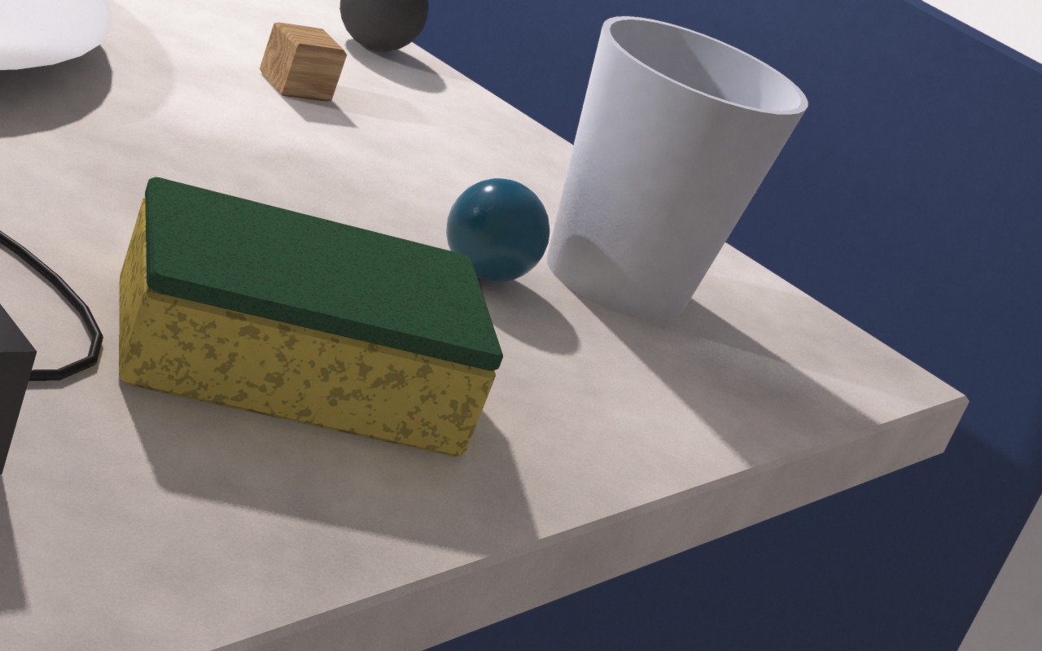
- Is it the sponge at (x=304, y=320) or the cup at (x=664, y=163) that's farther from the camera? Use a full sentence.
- In terms of distance to the camera, between the sponge at (x=304, y=320) and the cup at (x=664, y=163) the larger belongs to the cup.
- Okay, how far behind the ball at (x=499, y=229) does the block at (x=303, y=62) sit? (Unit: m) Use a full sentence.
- The extra depth of the block at (x=303, y=62) over the ball at (x=499, y=229) is 0.120 m.
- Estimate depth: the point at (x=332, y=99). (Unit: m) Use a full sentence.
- Along the camera's viewing axis, the point at (x=332, y=99) is 0.898 m out.
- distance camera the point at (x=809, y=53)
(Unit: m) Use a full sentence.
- In this image, the depth of the point at (x=809, y=53) is roughly 1.000 m.
